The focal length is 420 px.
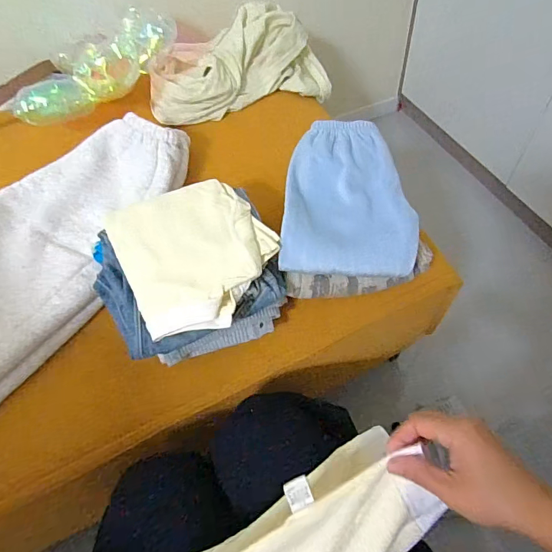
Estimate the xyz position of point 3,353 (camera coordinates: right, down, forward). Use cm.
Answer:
(-29.2, 7.9, 51.0)

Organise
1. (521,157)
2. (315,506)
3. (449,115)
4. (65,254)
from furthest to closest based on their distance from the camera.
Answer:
(449,115)
(521,157)
(65,254)
(315,506)

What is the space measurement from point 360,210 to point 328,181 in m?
0.061

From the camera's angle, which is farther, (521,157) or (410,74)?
(410,74)

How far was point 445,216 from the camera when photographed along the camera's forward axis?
1.272 metres

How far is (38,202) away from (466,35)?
102.4cm

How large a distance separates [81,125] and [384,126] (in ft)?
3.164

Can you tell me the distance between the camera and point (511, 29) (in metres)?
0.830

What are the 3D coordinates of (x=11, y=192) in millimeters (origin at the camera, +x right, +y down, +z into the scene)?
(-373, -123, 636)

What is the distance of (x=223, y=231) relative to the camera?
1.636 ft

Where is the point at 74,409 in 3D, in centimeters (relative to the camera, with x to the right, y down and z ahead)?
(-23.3, 15.3, 55.1)

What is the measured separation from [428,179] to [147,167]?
0.967 m

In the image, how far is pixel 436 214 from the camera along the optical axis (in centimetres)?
130.3

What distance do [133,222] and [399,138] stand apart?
1084 millimetres

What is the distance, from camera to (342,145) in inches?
22.28

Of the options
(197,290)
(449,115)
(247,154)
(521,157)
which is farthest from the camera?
(449,115)

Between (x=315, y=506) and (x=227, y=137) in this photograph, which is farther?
(x=227, y=137)

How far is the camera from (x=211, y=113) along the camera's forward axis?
730 mm

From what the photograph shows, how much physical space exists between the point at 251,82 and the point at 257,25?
10.5 centimetres

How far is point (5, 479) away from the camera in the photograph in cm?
53.4

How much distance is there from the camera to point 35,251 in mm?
591

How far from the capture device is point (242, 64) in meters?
0.738

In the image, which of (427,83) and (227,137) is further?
(427,83)
